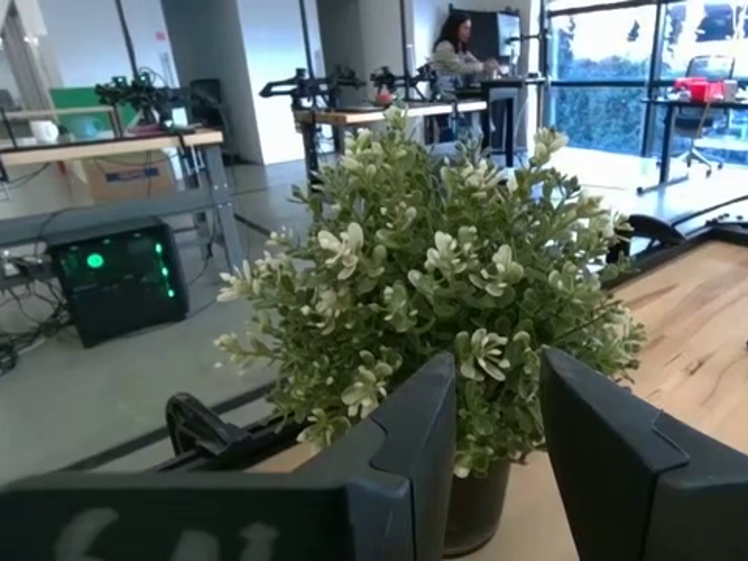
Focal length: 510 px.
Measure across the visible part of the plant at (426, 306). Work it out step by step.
Physical size ≈ 15.6 cm
Opposite edges: (295, 421), (575, 178)
Size in the image = sqrt((575 - 295)^2 + (421 - 178)^2) = 371 px
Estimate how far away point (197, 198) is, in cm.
261.3
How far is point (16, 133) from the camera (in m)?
2.350
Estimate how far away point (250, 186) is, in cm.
481.0
